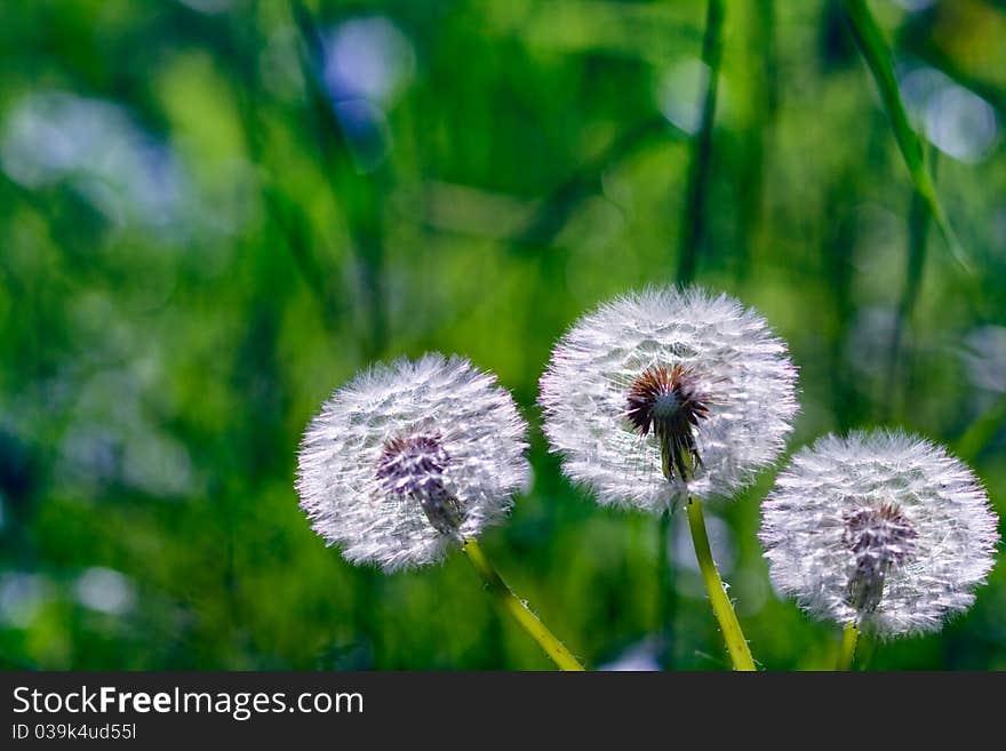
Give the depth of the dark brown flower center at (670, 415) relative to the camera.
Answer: approximately 0.311 meters
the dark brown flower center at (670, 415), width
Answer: approximately 0.014 meters
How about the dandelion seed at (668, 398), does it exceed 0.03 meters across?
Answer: yes
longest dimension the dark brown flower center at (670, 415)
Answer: approximately 0.020 meters
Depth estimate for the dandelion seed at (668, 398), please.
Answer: approximately 0.312 meters
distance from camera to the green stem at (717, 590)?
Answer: approximately 0.286 meters
